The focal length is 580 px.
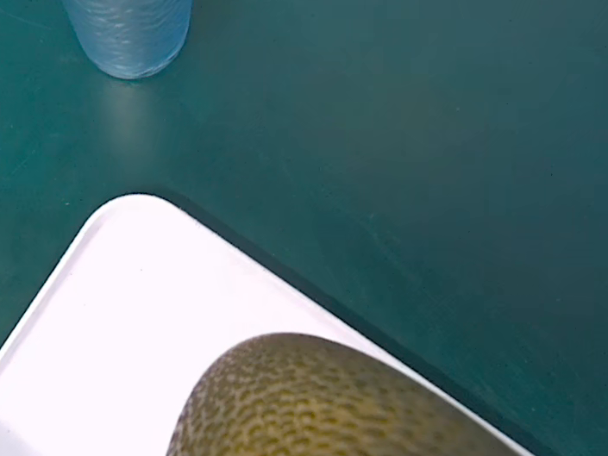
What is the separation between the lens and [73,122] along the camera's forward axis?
0.321 m

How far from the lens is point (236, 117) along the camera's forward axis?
34.1 centimetres

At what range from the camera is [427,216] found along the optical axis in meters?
0.350

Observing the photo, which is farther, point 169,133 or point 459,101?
point 459,101

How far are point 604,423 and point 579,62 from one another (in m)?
0.183

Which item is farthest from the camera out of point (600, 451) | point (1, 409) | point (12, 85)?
point (600, 451)

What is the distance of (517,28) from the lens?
385mm

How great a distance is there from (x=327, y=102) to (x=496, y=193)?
101 millimetres

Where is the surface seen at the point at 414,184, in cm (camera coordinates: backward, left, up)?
(-35.3, -5.4, 2.1)

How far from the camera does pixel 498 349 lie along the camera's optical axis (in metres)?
0.341

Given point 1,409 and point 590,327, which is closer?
point 1,409

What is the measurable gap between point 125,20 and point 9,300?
0.497 ft

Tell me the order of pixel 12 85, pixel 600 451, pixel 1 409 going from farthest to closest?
pixel 600 451 → pixel 12 85 → pixel 1 409

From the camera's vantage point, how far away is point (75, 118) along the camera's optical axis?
321 millimetres

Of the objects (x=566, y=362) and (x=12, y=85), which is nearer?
(x=12, y=85)

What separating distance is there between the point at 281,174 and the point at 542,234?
0.139 meters

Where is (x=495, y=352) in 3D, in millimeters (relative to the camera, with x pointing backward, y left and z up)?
(-341, -92, -62)

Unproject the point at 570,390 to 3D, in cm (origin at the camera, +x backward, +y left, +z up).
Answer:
(-34.4, -12.7, -8.0)

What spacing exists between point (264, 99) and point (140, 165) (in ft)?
0.261

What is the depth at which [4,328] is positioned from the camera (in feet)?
0.941

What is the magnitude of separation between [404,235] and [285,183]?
6.9cm

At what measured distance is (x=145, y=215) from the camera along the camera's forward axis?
314 mm

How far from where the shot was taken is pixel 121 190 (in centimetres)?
31.8
